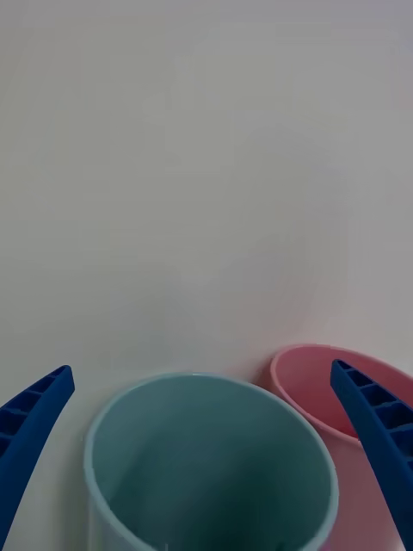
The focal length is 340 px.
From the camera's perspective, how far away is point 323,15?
0.870ft

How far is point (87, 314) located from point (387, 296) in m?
0.398

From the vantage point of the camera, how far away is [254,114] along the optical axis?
258mm

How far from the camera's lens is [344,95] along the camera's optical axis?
30.2cm

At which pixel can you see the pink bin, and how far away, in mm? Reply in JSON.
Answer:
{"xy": [305, 383], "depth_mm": 379}

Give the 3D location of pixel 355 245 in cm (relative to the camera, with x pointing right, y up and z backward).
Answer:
(17.1, 3.6, -38.2)

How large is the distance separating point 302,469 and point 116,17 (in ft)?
1.020

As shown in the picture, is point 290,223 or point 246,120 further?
point 290,223

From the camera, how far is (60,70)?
182 mm

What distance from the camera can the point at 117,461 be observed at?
0.254m

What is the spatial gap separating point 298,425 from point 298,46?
29.3cm

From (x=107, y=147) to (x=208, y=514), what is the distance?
304mm

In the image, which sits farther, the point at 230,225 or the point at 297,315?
the point at 297,315

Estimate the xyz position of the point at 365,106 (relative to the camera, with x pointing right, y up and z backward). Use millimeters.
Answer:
(154, 164, -322)

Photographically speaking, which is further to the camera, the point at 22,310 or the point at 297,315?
the point at 297,315

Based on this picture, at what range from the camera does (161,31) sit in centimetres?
20.5

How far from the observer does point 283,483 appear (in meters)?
0.250

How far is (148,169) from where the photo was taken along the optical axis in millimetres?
226
